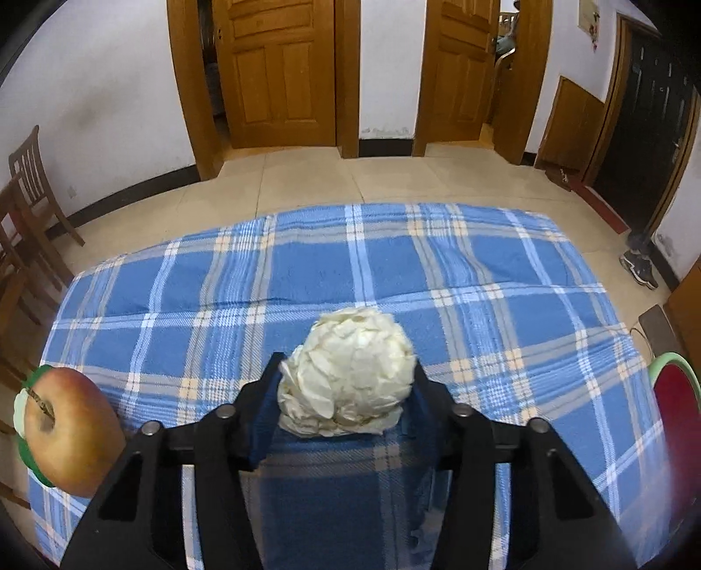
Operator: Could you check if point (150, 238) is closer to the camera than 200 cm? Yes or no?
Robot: yes
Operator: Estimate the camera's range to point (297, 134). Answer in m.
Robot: 1.570 m
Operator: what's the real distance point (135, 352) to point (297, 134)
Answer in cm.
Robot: 180.7 cm
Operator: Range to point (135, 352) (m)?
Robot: 0.133 m
